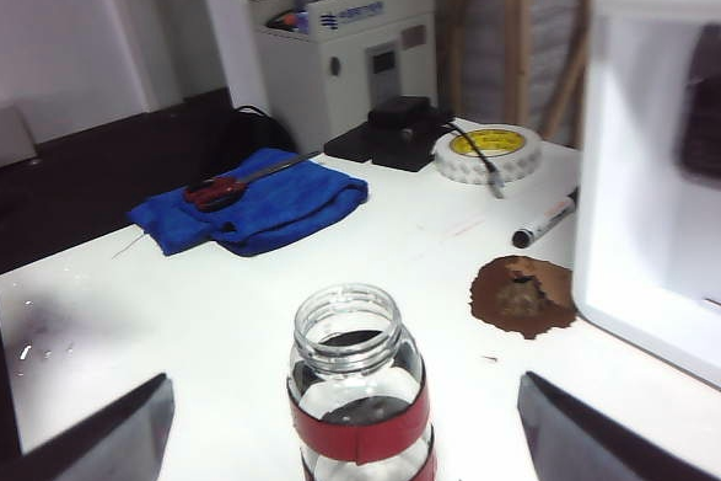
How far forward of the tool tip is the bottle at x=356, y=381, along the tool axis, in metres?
0.101

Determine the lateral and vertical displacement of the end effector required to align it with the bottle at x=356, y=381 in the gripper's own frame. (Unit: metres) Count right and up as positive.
0.016, -0.085

